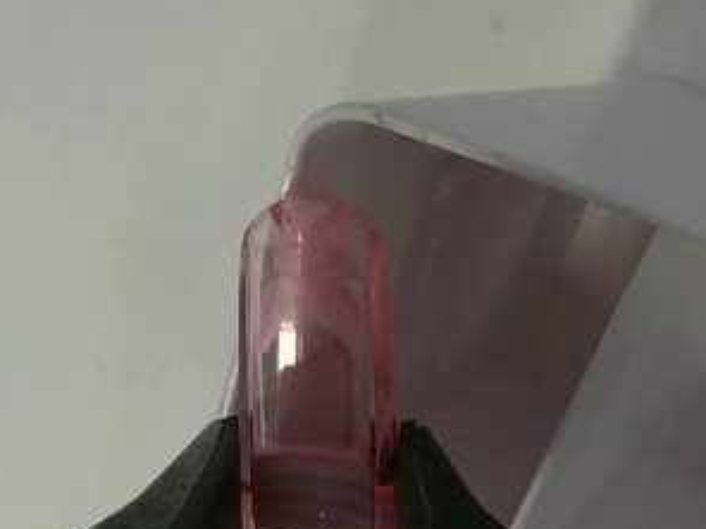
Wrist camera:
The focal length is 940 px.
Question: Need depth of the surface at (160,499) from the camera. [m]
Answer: The surface at (160,499) sits about 0.108 m away.

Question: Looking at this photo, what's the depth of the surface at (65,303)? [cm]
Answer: Depth: 39.7 cm.

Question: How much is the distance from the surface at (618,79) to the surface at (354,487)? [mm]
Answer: 146 mm or so.

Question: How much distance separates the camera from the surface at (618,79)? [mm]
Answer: The depth is 240 mm.

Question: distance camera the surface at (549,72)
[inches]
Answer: The depth is 9.8 in.

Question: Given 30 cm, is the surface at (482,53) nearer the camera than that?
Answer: yes

